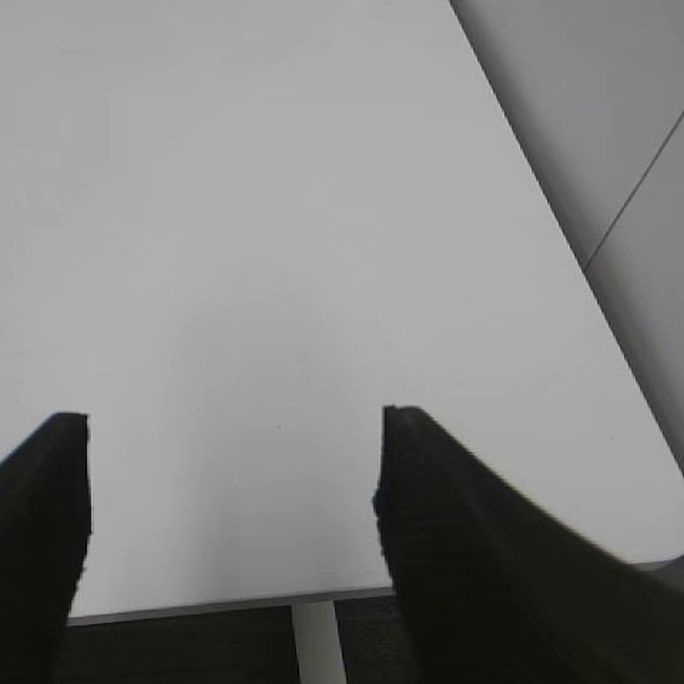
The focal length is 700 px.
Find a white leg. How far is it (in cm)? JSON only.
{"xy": [319, 656], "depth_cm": 91.4}
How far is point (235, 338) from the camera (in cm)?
41.8
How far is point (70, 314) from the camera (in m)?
0.424
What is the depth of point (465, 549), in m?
0.081
